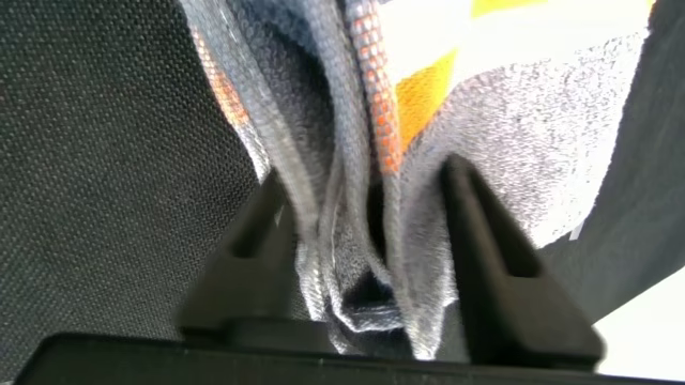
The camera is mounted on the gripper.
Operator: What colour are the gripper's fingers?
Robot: The gripper's fingers are black.
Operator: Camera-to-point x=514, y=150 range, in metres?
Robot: 0.127
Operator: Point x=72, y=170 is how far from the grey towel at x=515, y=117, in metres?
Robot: 0.138
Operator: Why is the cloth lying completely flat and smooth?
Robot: It isn't flat and smooth; the cloth is bunched into folds near the gripper.
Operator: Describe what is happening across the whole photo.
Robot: A close-up view shows a piece of fabric gathered into folds between two blurry gripper fingers. The fabric lies over a dark, textured surface, and a bright area is visible in the lower right corner.
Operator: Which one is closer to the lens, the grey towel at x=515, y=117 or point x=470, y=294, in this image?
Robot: point x=470, y=294
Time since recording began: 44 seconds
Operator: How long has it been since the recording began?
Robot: It has been 44 seconds since the recording began.
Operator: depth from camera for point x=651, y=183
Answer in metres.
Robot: 0.267
